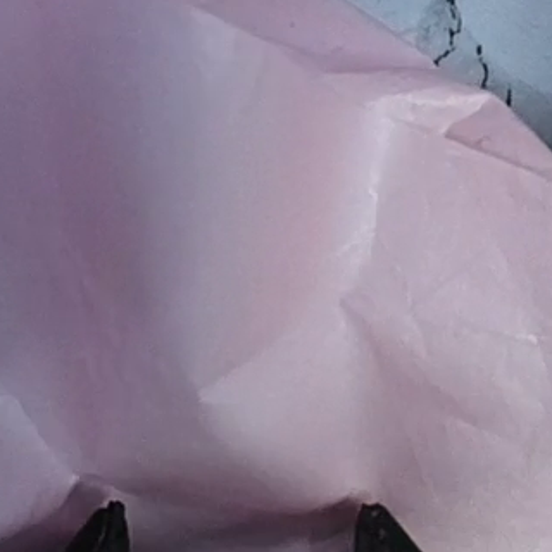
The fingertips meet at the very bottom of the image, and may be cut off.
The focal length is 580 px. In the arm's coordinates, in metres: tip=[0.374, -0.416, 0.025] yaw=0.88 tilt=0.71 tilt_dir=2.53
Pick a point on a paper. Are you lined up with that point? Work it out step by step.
Paper: pixel (69, 213)
Spot straight below the gripper: (241, 533)
Error right in the image ≈ -0.033 m
Error up in the image ≈ 0.060 m
Image right, in the arm's axes = (cos(yaw), sin(yaw)) = (cos(0.88), sin(0.88)) = (0.637, 0.771)
Image up, in the arm's axes = (-sin(yaw), cos(yaw)) = (-0.771, 0.637)
Move = error right × image right + error up × image up = -0.033 × (0.637, 0.771) + 0.060 × (-0.771, 0.637) = (-0.067, 0.013) m
Target = tip + move = (0.374, -0.416) + (-0.067, 0.013) = (0.307, -0.403) m
Length of the move = √((-0.067)² + 0.013²) = 0.068 m
Lined up (within 0.02 m)? 0.068 ≥ 0.02, so no
